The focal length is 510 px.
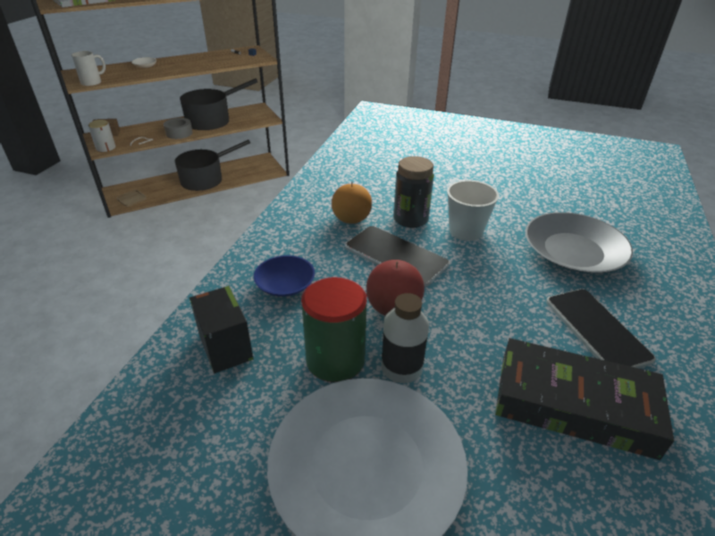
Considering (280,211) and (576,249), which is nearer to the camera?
(576,249)

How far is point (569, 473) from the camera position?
0.524 meters

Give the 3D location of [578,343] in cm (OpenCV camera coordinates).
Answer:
(29.1, 9.9, 66.6)

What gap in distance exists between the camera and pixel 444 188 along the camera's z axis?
38.35 inches

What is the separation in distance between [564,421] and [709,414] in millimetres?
185

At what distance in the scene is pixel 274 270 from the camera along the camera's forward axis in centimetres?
76.5

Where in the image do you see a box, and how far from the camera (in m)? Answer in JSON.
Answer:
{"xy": [585, 398], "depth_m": 0.551}

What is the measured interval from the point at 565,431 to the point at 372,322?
27.0 cm

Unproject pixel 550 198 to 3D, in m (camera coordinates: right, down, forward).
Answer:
(0.361, -0.130, 0.951)

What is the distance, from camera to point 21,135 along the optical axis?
2333 millimetres

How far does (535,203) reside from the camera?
0.938 metres

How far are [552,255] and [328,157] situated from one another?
50.3cm

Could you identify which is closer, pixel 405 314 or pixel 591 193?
pixel 405 314

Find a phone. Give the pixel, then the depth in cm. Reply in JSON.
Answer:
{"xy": [396, 247], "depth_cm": 81.1}

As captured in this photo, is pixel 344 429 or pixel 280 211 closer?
pixel 344 429

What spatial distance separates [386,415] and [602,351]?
0.295 m

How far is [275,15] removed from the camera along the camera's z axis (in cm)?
202.8

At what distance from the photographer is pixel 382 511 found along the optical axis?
488 millimetres

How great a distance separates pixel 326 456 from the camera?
1.742ft

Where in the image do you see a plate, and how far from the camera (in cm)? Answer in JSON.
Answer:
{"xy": [578, 241], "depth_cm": 83.8}
